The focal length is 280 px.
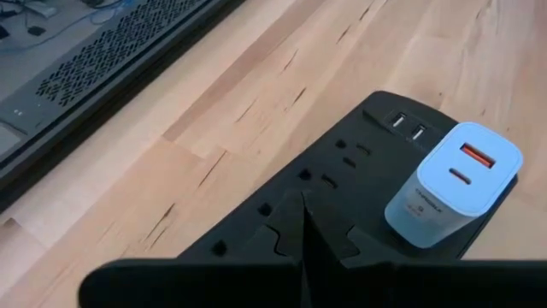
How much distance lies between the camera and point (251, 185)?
0.627 ft

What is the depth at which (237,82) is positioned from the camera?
25.2 centimetres

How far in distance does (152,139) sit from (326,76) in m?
0.16

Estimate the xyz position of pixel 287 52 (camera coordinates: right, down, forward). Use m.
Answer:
(0.011, -0.102, 0.270)

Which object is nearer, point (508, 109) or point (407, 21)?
point (508, 109)

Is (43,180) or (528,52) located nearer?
(43,180)

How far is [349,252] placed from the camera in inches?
2.39

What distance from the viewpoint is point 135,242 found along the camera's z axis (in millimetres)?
174

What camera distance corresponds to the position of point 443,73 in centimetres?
23.9

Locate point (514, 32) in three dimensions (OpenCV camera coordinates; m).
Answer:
(0.227, -0.119, 0.260)

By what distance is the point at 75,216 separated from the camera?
0.19 metres

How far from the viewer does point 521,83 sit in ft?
0.74

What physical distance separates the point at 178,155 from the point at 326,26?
0.20m

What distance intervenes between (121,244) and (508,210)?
242mm

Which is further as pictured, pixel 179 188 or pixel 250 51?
pixel 250 51

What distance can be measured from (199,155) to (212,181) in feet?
0.09

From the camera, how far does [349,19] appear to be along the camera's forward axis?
0.29m
